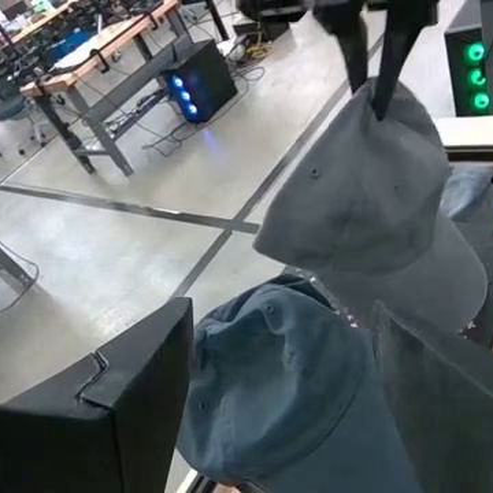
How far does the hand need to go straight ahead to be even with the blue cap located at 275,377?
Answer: That'd be 20.7 cm.
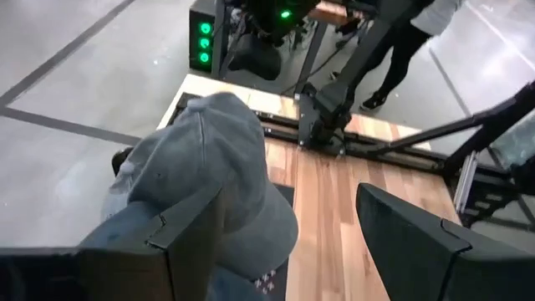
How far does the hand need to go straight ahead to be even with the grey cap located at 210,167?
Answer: That'd be 11.0 cm.
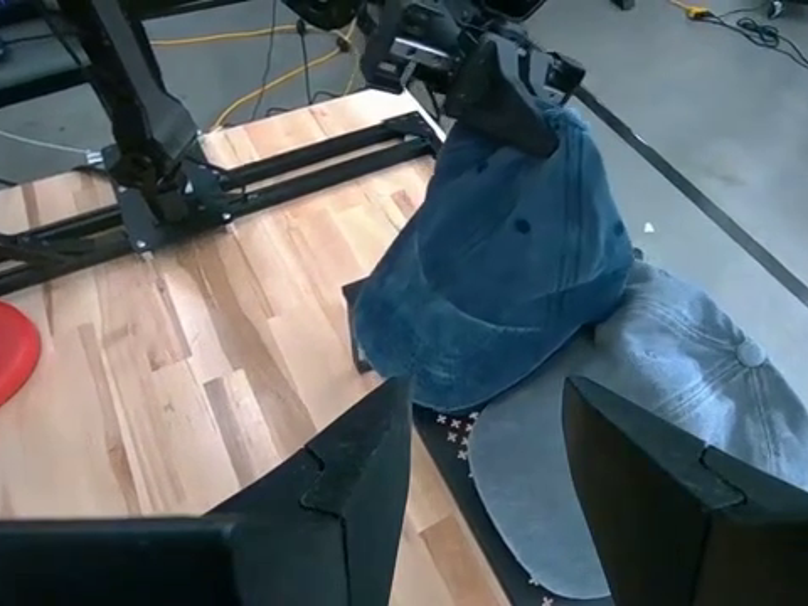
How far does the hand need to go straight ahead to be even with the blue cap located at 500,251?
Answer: That'd be 26.8 cm.
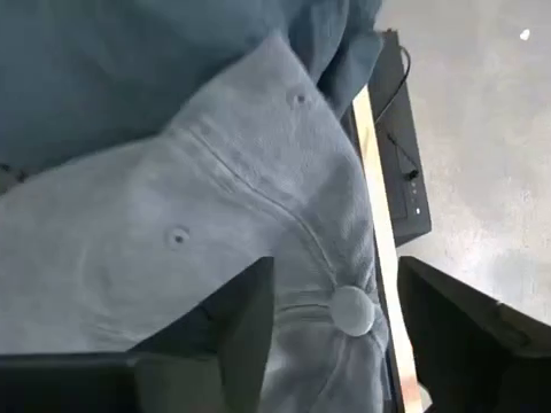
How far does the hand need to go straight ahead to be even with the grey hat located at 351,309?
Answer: That'd be 0.7 cm.
